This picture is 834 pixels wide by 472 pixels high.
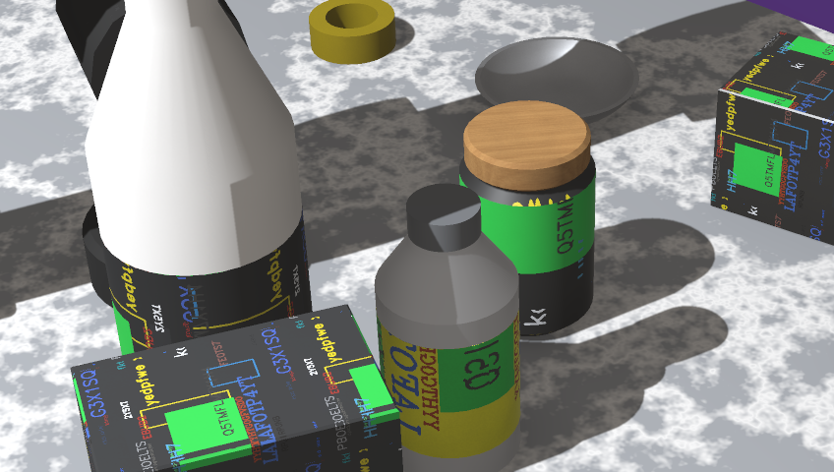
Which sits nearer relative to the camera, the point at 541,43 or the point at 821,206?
the point at 821,206

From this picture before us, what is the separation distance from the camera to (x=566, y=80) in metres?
1.011

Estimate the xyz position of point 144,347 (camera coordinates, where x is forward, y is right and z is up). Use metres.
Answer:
(0.652, -0.102, -0.042)

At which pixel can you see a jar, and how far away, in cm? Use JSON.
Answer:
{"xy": [537, 205], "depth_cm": 77.6}

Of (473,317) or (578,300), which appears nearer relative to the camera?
(473,317)

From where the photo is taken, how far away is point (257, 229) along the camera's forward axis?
2.044 ft

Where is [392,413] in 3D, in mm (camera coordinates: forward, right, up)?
(546, -8, -56)

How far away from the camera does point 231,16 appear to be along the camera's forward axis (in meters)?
0.770

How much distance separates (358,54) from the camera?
1.041m

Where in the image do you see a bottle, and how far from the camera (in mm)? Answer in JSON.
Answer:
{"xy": [450, 336], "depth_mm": 699}

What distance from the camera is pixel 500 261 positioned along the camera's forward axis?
2.332ft

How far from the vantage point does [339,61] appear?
1.045 meters

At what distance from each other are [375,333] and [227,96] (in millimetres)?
253

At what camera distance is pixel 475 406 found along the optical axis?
723 mm

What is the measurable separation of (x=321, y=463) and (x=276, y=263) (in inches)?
4.38

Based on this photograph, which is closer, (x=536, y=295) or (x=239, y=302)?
(x=239, y=302)

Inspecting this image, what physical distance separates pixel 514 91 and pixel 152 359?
0.471 meters

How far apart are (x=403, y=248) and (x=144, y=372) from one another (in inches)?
6.66

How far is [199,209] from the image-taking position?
1.994 feet
